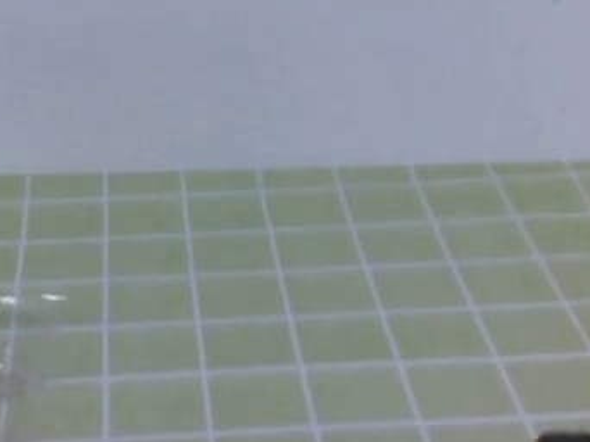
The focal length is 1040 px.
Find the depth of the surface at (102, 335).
52.1 cm
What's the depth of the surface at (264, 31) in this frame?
60.2 cm
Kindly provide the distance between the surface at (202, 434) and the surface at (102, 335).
8.4 cm
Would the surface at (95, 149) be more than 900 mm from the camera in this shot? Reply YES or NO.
NO
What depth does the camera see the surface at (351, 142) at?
65.3 cm
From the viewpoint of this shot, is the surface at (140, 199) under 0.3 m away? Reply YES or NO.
NO
